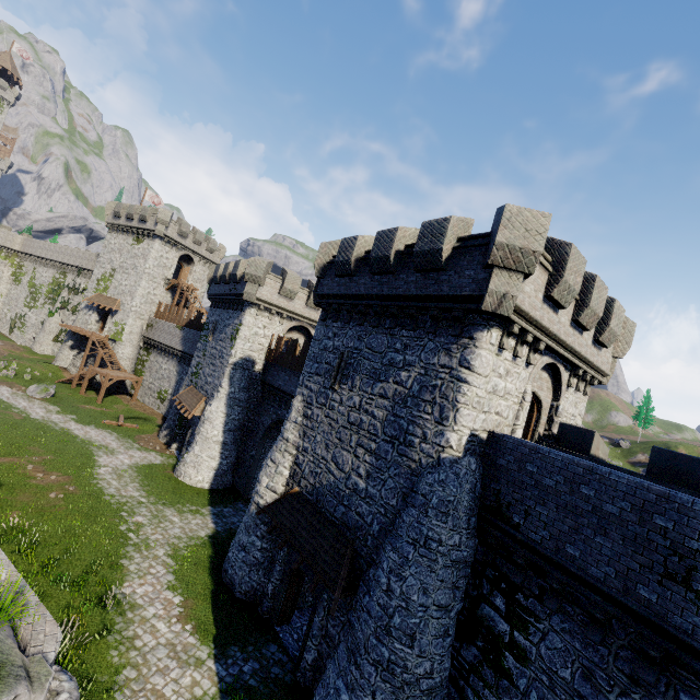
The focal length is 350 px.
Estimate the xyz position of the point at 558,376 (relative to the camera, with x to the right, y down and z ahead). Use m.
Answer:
(8.60, 1.11, 14.45)

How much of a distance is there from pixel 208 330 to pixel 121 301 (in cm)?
1982

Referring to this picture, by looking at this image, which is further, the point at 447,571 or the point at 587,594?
the point at 447,571

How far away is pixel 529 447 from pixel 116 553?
18.1 m

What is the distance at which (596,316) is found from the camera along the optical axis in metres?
13.4

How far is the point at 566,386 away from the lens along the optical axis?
14.9 m

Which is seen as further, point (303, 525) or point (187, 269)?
point (187, 269)

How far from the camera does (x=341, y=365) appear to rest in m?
15.6

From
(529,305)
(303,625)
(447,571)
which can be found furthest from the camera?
(303,625)

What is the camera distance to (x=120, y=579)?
14562mm

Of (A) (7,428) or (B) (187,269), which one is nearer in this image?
(A) (7,428)

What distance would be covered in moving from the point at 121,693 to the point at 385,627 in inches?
315

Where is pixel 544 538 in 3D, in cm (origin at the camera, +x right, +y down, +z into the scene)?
(510, 496, 920)

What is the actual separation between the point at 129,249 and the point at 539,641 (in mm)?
53008

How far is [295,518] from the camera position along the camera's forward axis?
14.4 meters

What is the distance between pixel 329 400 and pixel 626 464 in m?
65.5

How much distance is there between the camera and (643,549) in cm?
749

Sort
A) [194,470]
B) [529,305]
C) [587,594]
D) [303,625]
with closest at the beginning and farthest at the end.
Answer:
[587,594], [529,305], [303,625], [194,470]

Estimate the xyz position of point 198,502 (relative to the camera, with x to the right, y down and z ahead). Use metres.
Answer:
(-9.91, 9.98, 22.89)

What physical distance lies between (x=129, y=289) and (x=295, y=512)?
41.1 metres

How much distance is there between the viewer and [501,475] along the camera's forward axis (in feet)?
35.1

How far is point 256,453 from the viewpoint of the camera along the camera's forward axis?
2573 centimetres

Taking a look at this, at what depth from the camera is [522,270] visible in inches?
404
